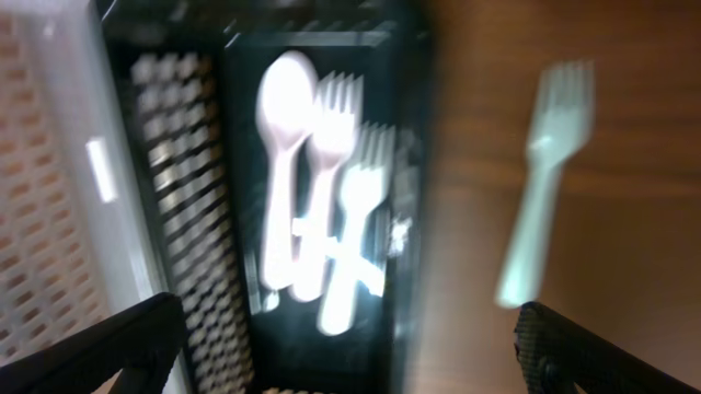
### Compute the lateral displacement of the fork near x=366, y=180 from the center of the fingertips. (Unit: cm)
1.1 cm right

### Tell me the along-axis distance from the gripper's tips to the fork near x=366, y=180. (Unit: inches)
roughly 5.4 in

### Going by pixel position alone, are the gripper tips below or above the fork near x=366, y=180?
below

